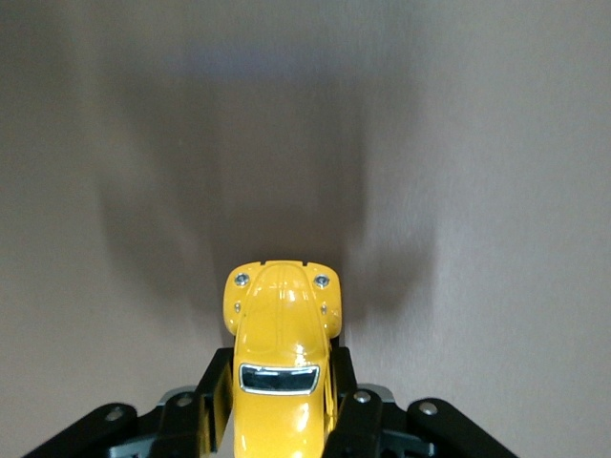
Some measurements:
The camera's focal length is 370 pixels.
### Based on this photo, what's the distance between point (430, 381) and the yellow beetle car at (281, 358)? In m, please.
~0.074m.

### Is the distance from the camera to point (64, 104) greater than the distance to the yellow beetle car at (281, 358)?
Yes.

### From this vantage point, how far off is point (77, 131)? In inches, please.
~6.0in.

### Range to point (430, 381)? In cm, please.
~16.0cm.

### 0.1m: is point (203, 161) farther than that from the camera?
Yes.

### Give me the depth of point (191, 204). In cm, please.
~15.4cm.

